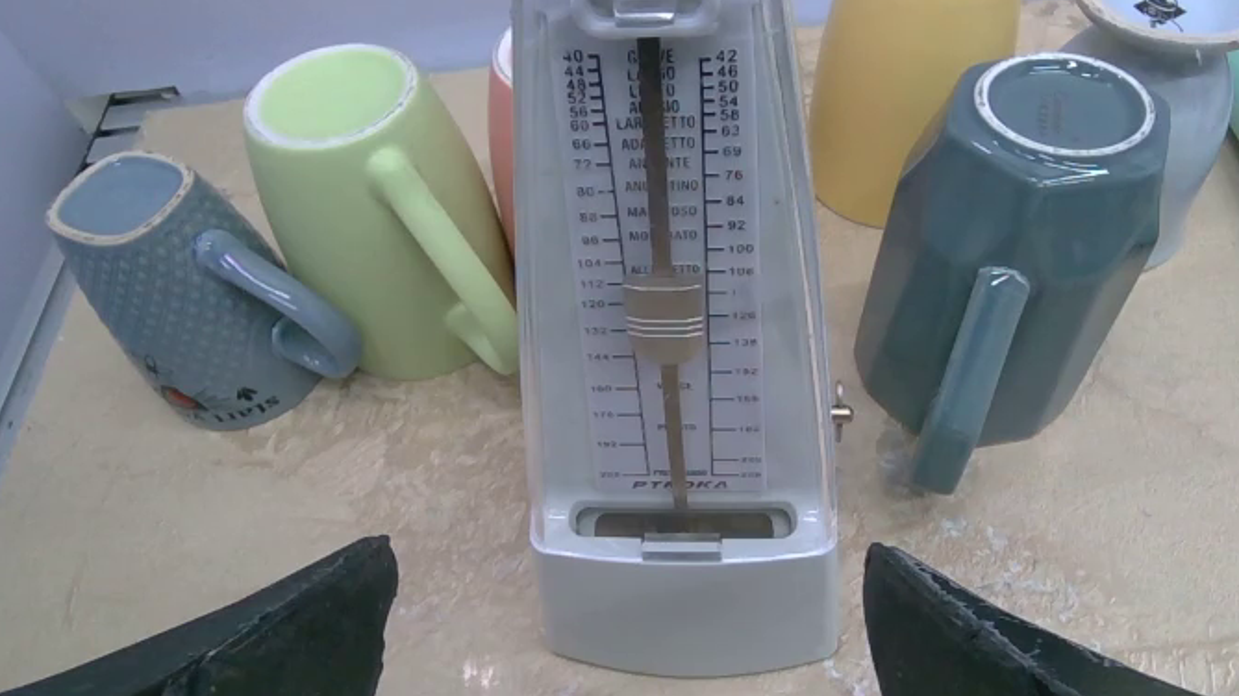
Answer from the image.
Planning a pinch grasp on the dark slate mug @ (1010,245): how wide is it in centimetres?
7.8
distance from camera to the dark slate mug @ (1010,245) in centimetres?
21.9
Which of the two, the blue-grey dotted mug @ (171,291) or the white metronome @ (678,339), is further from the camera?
blue-grey dotted mug
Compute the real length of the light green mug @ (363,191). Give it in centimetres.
12.0
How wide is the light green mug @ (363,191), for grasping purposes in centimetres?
7.2
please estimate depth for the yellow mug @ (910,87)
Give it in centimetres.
29.7
